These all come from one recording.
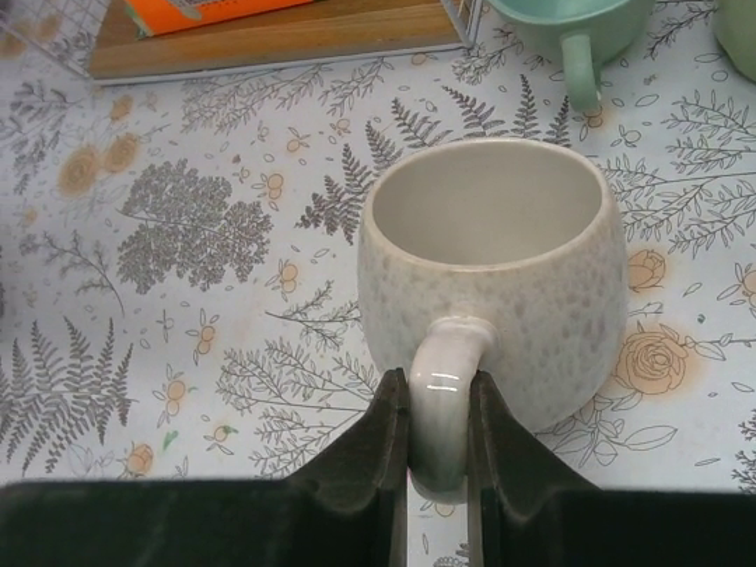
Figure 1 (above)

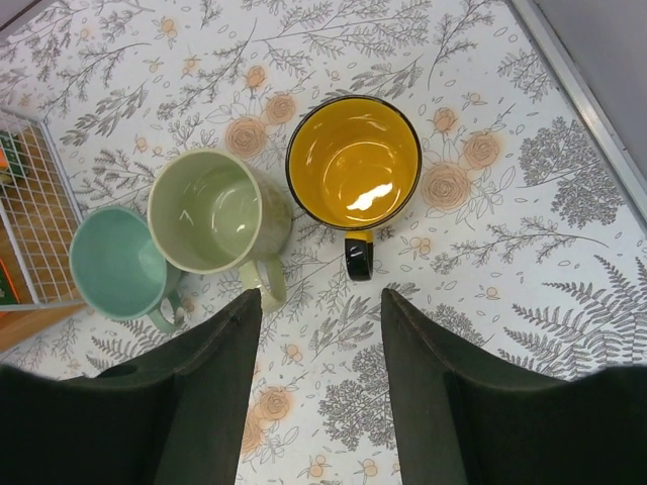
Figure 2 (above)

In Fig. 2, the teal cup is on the left.
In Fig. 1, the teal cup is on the right.
